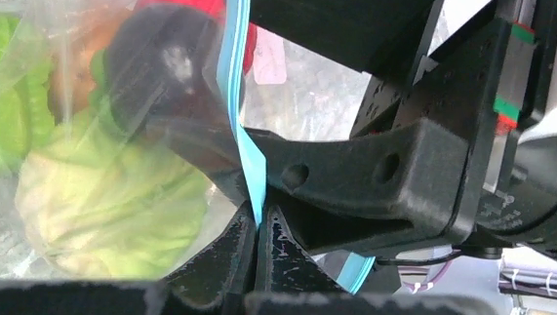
<question>How far back from the lens is the spot at pixel (338,138)? No need to be exact.</question>
<answer>19 inches</answer>
<question>How far away from the viewer does the spot at pixel (407,6) sit? No need to be exact.</question>
<answer>6 inches</answer>
<question>I need the actual distance from the spot at pixel (441,240) to the spot at pixel (312,38), not the on-screen one. No need to be exact.</question>
<answer>5 inches</answer>
<question>What's the depth to the spot at pixel (441,240)? No need to be exact.</question>
<answer>4 inches</answer>
<question>What's the z-distance of the spot at pixel (258,190) from the camera? No need to be exact.</question>
<answer>5 inches</answer>
<question>I'd like the distance from the camera to the spot at pixel (285,94). No need to be exact.</question>
<answer>17 inches</answer>
<question>Which is closest to the camera between the spot at pixel (404,201) and the spot at pixel (312,38)?</question>
<answer>the spot at pixel (404,201)</answer>
<question>Please determine how far apart the spot at pixel (404,201) and the spot at pixel (338,138) are. No need to be exact.</question>
<answer>16 inches</answer>
